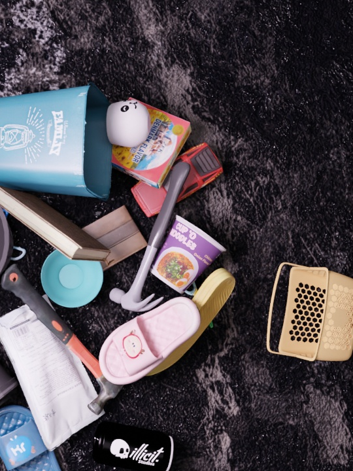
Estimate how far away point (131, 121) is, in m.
1.131
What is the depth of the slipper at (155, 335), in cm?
112.8
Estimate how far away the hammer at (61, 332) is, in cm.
115.1
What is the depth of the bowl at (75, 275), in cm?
119.8
